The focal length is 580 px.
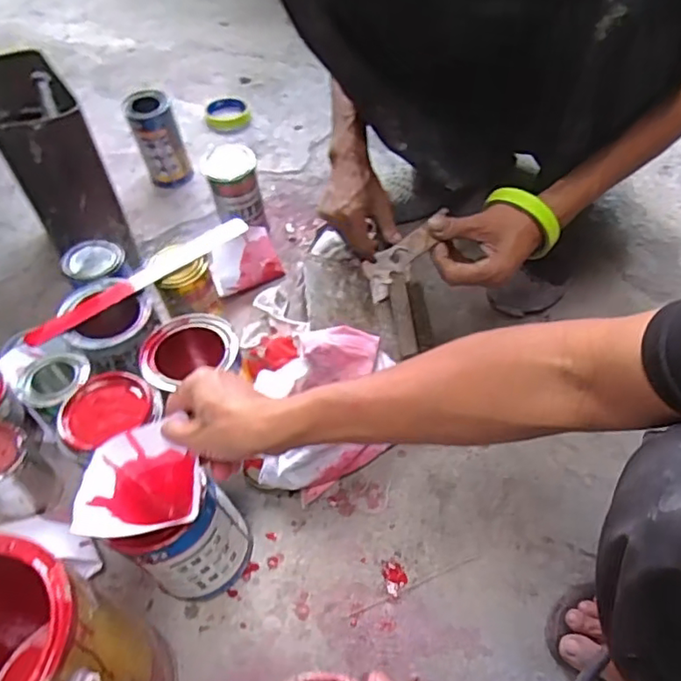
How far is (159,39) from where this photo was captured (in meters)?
1.347

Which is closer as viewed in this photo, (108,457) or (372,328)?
(108,457)

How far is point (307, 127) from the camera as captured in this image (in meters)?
1.116

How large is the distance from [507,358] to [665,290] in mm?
605

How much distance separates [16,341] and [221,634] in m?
0.457

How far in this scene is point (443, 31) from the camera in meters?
0.707

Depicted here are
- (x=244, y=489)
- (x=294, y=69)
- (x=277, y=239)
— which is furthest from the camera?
(x=294, y=69)

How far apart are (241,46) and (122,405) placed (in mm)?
962

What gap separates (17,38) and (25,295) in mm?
757

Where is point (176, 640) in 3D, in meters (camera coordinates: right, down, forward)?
(-0.164, 0.305, 0.584)

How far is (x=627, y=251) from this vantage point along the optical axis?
0.902 metres

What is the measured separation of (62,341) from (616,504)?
2.019 feet

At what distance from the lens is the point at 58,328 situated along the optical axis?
0.702 meters

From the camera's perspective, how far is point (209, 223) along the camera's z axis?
3.219 feet

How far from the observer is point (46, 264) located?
93.7 centimetres

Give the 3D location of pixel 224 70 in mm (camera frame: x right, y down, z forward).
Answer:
(-224, -534, 1261)

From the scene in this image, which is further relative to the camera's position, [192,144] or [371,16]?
[192,144]

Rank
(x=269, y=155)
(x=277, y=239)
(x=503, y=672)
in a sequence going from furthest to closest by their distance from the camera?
(x=269, y=155), (x=277, y=239), (x=503, y=672)

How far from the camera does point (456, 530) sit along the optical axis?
25.03 inches

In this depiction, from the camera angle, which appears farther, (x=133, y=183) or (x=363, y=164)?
(x=133, y=183)

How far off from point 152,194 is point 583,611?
89.7 centimetres

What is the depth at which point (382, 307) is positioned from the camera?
0.837 metres

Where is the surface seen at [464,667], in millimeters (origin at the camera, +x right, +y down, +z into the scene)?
(125, 330, 551)
